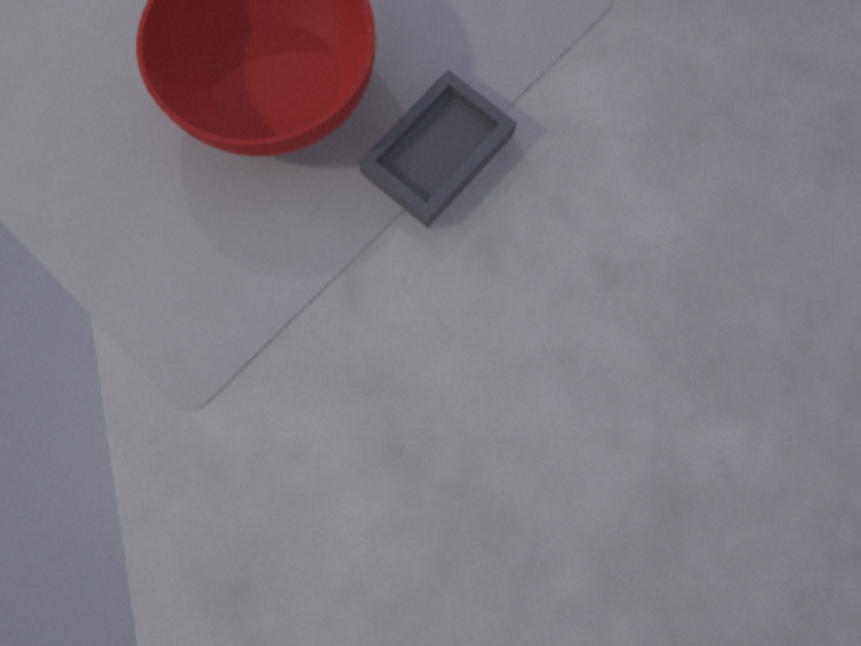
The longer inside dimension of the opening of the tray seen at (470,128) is 3 inches.
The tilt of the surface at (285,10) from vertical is 52°.
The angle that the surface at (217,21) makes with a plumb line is 46°.
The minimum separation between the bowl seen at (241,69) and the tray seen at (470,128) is 1 inch.
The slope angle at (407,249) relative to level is 0°.
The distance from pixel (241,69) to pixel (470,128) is 7 inches.
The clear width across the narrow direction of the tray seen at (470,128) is 2 inches.
